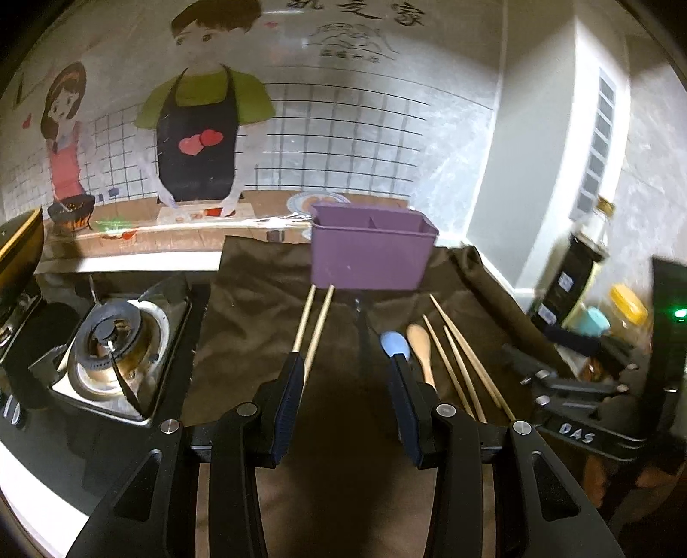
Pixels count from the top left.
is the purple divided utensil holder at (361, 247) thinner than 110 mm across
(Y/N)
N
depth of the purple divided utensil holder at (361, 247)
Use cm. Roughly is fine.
About 36 cm
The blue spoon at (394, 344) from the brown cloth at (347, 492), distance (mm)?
About 182 mm
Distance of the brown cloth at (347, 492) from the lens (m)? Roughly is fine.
About 0.18 m
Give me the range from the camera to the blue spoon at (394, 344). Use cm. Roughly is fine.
About 31 cm
